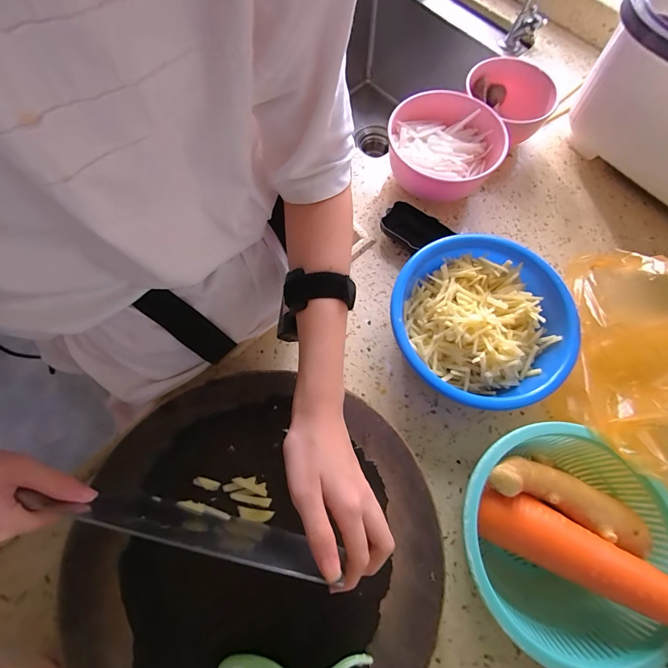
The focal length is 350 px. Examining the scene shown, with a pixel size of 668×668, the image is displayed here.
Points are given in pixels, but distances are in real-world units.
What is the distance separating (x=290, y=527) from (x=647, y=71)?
637mm

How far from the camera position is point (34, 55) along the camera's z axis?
0.14m

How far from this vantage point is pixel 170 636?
0.30 m

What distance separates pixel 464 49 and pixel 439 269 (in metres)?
0.56

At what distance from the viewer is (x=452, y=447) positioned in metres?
0.39

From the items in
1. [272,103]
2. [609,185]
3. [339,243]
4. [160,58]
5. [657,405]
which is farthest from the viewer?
[609,185]

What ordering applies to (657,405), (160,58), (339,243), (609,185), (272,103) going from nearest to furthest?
(160,58) → (272,103) → (339,243) → (657,405) → (609,185)

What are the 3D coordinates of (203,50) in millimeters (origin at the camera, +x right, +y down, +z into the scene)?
(-65, -141, 172)

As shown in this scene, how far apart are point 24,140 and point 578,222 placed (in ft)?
1.97

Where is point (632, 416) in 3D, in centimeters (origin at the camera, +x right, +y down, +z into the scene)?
(27.2, 7.5, 31.5)

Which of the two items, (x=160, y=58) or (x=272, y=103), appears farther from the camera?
(x=272, y=103)

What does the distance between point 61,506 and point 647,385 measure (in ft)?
1.68

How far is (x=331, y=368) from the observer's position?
27.7 centimetres

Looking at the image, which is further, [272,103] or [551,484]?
[551,484]

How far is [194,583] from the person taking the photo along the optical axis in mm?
316

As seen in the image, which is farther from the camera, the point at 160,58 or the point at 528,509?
the point at 528,509

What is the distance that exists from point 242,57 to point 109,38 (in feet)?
0.19

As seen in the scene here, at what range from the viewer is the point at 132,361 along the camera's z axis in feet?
1.13

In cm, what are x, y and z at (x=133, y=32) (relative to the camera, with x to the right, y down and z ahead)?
(-8.9, -13.3, 15.3)

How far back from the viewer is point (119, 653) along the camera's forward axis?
0.29 meters

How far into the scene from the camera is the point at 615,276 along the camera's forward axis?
36.0 cm

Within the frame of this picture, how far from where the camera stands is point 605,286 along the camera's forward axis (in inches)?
14.15

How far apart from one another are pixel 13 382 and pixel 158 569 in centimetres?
138.5
